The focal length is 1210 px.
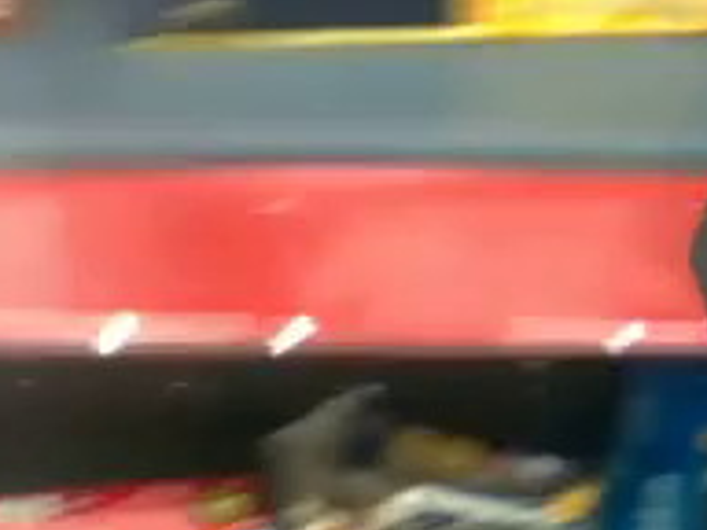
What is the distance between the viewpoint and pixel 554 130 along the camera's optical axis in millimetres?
290

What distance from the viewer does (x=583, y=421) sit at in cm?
58.2

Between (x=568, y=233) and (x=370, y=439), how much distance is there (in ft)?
0.948

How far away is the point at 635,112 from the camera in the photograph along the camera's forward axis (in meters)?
0.298

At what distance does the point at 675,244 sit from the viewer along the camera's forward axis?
285mm

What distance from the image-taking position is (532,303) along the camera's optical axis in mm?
287

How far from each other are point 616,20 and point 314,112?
83 mm

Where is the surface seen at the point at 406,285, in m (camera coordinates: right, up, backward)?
(0.011, -0.005, -0.282)

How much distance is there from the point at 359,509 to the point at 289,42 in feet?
0.891

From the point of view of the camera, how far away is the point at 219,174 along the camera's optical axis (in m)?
0.270

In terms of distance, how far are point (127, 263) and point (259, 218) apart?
32 mm

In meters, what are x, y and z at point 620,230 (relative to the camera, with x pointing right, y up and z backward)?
(0.057, 0.008, -0.282)

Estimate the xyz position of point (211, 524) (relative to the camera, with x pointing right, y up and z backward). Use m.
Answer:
(-0.067, -0.121, -0.556)

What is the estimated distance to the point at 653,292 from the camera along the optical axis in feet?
0.945

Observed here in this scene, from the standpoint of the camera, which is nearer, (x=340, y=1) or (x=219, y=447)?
(x=340, y=1)

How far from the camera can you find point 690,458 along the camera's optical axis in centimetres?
58.1

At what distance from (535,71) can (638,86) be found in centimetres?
2.4

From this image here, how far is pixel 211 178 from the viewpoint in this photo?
0.270 m

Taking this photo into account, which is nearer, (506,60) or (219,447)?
(506,60)

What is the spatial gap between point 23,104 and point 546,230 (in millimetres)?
125
